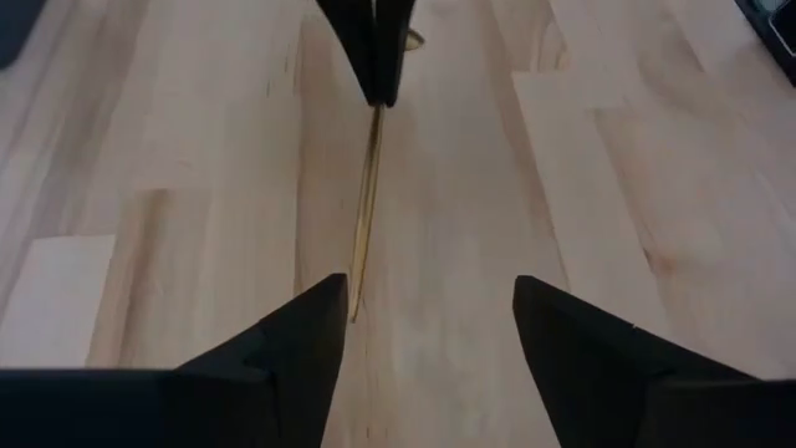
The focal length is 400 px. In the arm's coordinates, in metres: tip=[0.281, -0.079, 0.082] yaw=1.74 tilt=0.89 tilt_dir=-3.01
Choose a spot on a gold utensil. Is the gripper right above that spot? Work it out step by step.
Gold utensil: at (365, 213)
Spot straight below the gripper: (416, 367)
Error right in the picture ≈ -0.026 m
Error up in the picture ≈ 0.080 m
Picture right, in the arm's axes = (cos(yaw), sin(yaw)) = (cos(1.74), sin(1.74)) = (-0.168, 0.986)
Picture up, in the arm's axes = (-sin(yaw), cos(yaw)) = (-0.986, -0.168)
Move = error right * picture right + error up * picture up = -0.026 * (-0.168, 0.986) + 0.080 * (-0.986, -0.168) = (-0.075, -0.039) m
Goal = tip + move = (0.281, -0.079) + (-0.075, -0.039) = (0.206, -0.118) m
Length of the move = sqrt((-0.075)^2 + (-0.039)^2) = 0.085 m
Lined up (within 0.02 m)? 0.085 >= 0.02, so no
